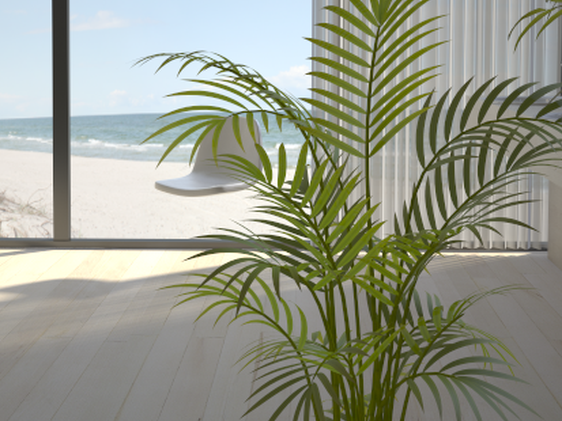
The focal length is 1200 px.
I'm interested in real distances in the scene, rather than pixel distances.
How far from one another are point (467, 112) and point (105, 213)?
14.3 m

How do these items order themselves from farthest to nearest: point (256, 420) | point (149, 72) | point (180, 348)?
point (149, 72)
point (180, 348)
point (256, 420)

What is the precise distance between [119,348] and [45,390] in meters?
0.51

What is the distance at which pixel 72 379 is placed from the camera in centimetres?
369

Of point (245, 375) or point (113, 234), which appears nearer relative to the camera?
point (245, 375)

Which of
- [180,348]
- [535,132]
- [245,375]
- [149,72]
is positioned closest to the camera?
[535,132]

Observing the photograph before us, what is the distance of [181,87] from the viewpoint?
633 inches

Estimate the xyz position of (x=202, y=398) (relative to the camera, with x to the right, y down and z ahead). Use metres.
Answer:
(-0.23, 0.54, 3.50)

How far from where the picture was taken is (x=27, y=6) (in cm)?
1562

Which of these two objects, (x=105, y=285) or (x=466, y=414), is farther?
(x=105, y=285)

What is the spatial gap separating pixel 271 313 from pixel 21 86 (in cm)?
1183

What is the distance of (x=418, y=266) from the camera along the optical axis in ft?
6.85

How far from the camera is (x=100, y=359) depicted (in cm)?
392

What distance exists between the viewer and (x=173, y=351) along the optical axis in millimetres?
4024

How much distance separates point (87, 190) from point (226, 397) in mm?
12879

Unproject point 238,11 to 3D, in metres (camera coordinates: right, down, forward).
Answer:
(-0.56, -2.66, 15.96)

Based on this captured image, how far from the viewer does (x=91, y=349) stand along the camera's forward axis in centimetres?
404

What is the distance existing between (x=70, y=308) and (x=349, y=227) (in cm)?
260

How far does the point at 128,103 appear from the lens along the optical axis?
1606 centimetres

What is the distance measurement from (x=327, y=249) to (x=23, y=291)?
3.09m

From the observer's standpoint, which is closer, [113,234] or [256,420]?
[256,420]

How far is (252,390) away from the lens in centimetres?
358

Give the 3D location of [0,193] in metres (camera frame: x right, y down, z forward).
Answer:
(-3.67, -0.23, 15.86)
